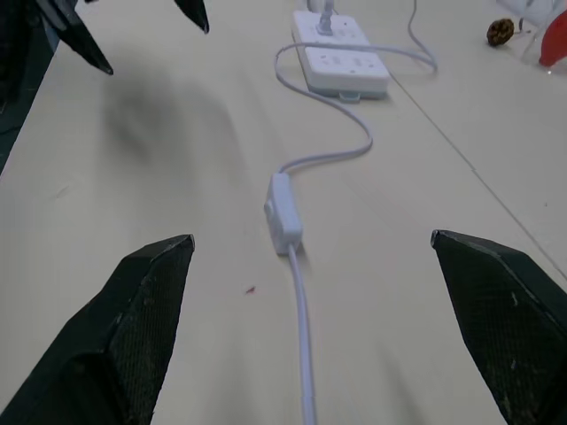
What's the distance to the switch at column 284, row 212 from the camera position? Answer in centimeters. 22.6 centimeters
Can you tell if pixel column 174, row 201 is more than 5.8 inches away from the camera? yes
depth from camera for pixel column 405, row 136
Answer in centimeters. 35.2 centimeters
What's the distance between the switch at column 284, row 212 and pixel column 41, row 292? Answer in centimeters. 14.8 centimeters
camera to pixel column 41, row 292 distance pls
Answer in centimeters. 19.4 centimeters
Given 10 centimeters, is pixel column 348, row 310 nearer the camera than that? no
